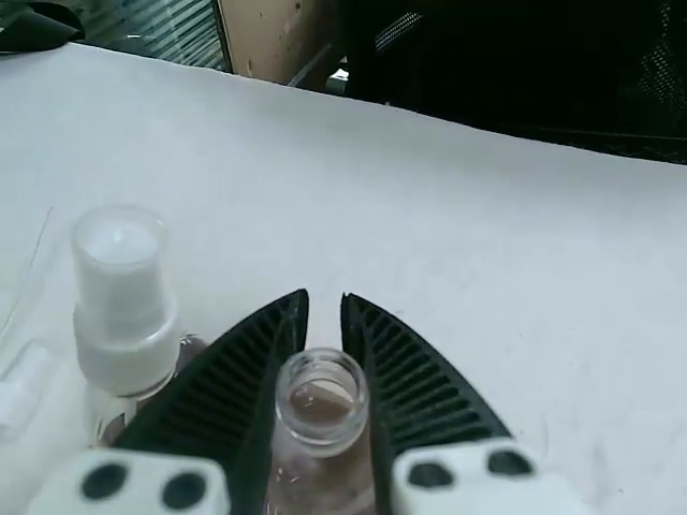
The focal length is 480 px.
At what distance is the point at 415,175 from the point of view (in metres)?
0.357

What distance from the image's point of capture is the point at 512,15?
0.391 metres

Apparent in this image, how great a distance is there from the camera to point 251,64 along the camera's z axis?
1.049 metres

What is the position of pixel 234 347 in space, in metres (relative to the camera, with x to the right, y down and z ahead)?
(-0.027, 0.020, 0.109)

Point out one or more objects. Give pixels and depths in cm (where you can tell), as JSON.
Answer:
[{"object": "uncapped bottle", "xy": [323, 406], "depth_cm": 11.3}, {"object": "capped bottle", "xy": [123, 311]}]

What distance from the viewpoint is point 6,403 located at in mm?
233

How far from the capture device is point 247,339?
4.43 inches

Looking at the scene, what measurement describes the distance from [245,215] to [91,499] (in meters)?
0.269

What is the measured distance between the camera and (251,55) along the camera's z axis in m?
1.041

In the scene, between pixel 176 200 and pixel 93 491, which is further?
pixel 176 200

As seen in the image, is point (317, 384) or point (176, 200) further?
point (176, 200)

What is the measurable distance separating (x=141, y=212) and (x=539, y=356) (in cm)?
26.5

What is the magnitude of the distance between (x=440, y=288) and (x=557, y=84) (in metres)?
0.245

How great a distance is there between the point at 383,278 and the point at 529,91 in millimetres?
255

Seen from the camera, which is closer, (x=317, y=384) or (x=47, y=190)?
(x=317, y=384)

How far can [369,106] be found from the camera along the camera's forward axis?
41.9cm

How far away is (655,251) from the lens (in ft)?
0.989

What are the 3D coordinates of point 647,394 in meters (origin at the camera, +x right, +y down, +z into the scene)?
(0.143, 0.066, 0.237)
